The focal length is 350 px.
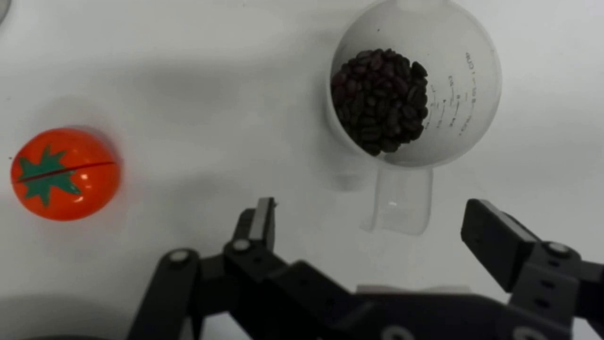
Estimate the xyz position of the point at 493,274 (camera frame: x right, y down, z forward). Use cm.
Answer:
(7.5, 4.1, 13.7)

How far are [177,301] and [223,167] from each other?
6.96 inches

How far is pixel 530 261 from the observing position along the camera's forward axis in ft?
0.359

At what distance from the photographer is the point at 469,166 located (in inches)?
10.26

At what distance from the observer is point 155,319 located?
0.083m

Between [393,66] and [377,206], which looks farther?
[377,206]

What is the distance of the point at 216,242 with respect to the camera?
0.856 ft

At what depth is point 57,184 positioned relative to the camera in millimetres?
216

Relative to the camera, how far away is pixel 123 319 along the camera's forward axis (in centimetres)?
26.3

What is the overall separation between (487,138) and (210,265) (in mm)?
232

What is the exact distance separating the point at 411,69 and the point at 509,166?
0.115 m

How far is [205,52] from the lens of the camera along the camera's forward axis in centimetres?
25.8

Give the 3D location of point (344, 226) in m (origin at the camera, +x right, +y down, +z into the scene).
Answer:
(0.031, 0.043, 0.261)

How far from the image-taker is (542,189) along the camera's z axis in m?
0.261

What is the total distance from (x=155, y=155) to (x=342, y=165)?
0.140 meters

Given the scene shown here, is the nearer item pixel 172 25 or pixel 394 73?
pixel 394 73

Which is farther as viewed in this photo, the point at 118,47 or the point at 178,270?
the point at 118,47
